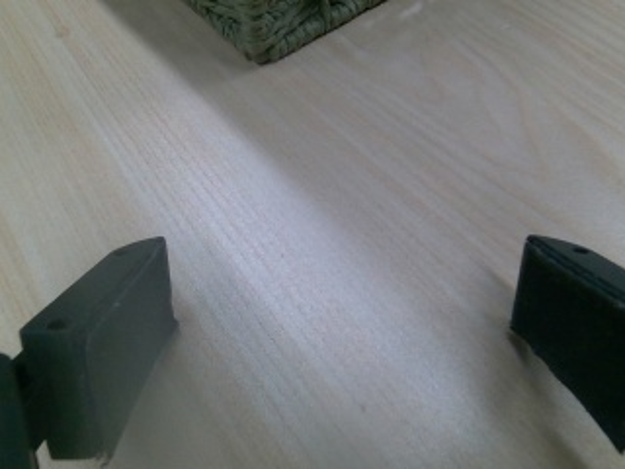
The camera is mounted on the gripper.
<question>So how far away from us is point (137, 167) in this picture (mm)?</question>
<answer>124 mm</answer>
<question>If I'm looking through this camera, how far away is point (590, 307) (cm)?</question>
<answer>7.0 cm</answer>
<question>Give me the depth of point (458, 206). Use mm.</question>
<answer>116 mm</answer>
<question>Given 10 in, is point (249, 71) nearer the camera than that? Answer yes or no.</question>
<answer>yes</answer>
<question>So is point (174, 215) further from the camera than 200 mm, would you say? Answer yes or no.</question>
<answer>no</answer>
